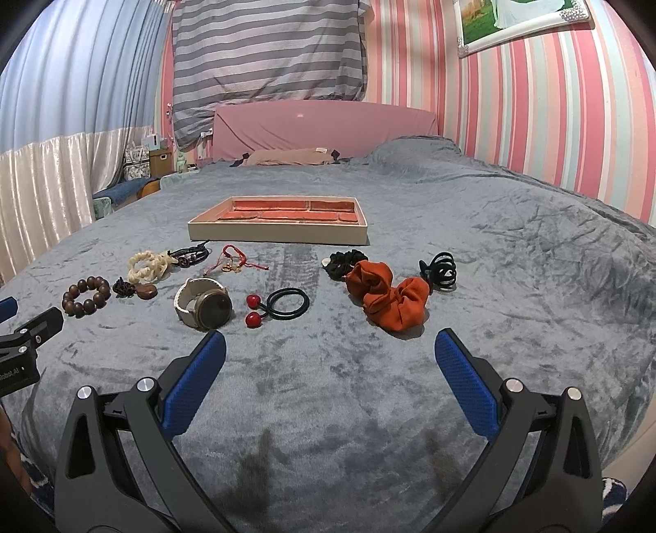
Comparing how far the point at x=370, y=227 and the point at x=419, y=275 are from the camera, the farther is the point at x=370, y=227.
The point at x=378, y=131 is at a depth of 193.8 centimeters.
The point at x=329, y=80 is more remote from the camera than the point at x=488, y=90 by 63.5 centimeters.
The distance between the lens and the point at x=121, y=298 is 26.4 centimeters.
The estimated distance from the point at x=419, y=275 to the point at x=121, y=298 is 43.0 centimeters.
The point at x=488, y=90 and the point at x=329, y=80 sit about 130.4 centimeters from each other.
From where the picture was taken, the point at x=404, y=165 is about 121.5 centimeters away.
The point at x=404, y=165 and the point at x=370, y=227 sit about 86.4 centimeters from each other.
